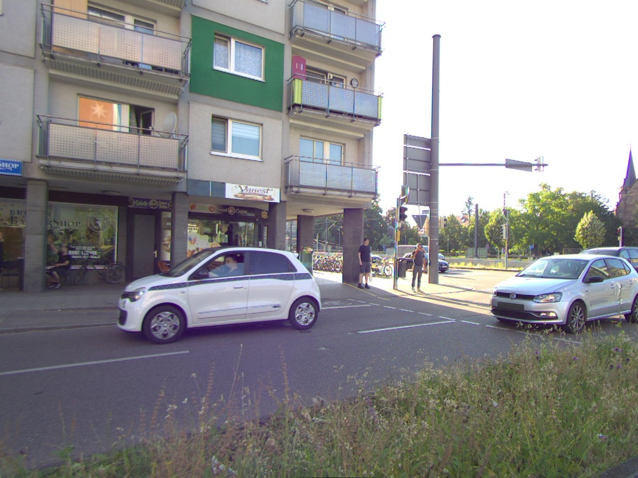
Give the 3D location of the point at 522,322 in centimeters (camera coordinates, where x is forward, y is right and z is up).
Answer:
(788, 418, -164)

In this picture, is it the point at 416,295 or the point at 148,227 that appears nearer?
the point at 416,295

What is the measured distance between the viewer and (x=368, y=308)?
996 centimetres

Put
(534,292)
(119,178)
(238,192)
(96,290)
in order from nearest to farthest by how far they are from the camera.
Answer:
(534,292)
(96,290)
(119,178)
(238,192)

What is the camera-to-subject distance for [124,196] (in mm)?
14897

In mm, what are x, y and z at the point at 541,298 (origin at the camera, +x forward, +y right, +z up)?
(7350, 4271, -1098)

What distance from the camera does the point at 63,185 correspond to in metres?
13.1

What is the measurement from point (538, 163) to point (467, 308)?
16.0 metres

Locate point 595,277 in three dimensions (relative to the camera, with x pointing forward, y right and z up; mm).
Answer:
(7697, 5593, -737)

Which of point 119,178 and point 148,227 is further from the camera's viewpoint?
point 148,227

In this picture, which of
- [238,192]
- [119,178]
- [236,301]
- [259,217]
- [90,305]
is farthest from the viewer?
[259,217]

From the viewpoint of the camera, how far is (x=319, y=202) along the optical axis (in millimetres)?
16193

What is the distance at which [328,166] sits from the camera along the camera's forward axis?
1481 centimetres

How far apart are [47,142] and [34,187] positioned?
144 cm

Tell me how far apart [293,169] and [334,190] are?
1888 mm

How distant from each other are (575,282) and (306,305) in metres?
5.28

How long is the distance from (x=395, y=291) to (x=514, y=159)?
12.5 m

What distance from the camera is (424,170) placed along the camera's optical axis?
755 inches

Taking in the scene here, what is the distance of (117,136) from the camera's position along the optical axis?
11.4 metres

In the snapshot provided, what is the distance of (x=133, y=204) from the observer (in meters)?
15.0

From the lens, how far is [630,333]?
22.4ft

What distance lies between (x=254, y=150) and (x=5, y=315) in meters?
8.88

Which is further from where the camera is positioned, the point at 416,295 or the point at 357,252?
the point at 357,252
